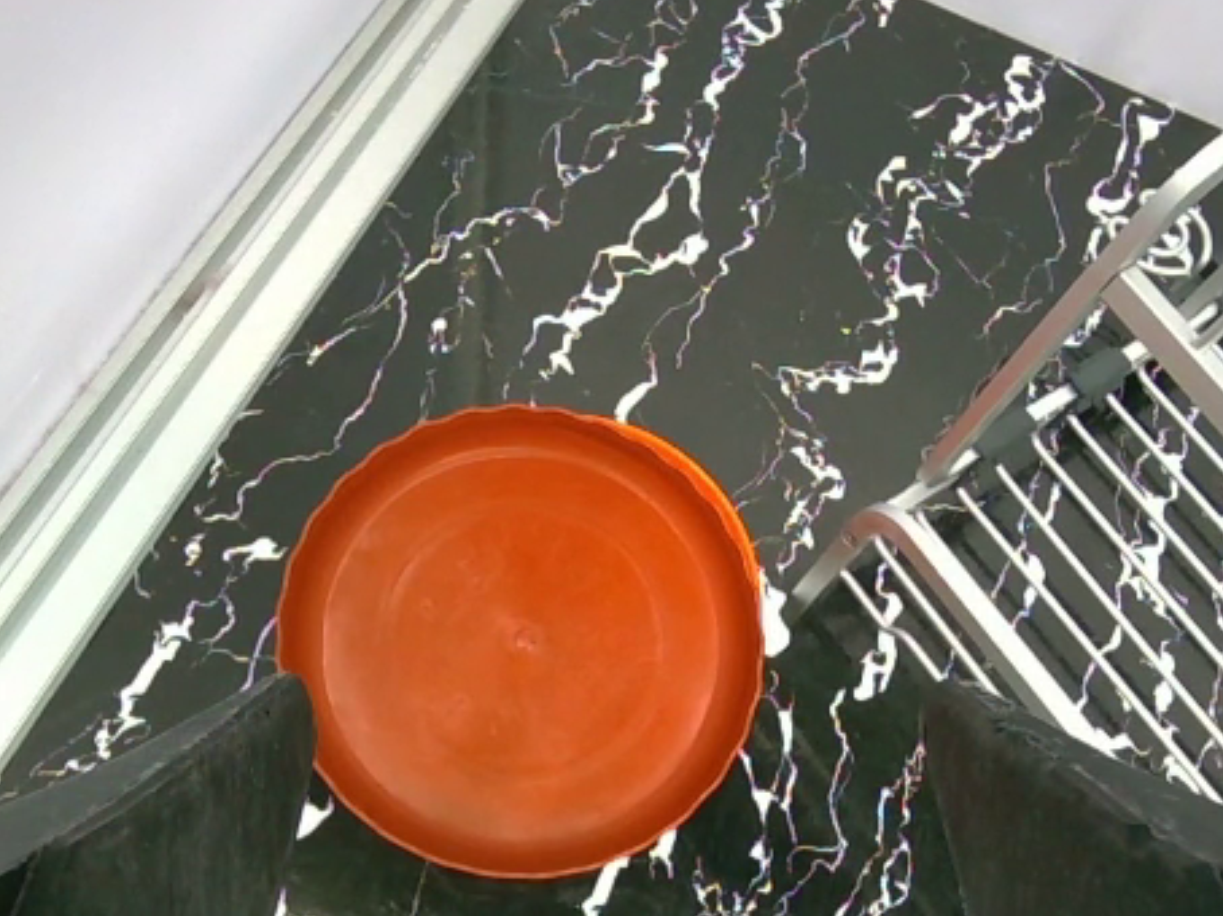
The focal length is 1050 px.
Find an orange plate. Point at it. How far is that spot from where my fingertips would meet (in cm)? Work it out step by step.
Where the fingertips would meet: pixel (626, 712), depth ≈ 14.9 cm
Orange plate: pixel (518, 618), depth ≈ 40.3 cm
Ahead = object depth - fingertip depth = 40.3 - 14.9 = 25.4 cm
Right of the fingertips ≈ -4.4 cm
Down from the fingertips ≈ -0.3 cm
Distance = √(ahead² + right² + down²) = √(25.4² + (-4.4)² + (-0.3)²) = 25.8 cm
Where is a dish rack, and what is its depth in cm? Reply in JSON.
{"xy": [1202, 532], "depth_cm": 49.7}
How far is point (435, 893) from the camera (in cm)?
38.3
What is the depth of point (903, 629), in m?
0.453
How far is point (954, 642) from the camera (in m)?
0.436
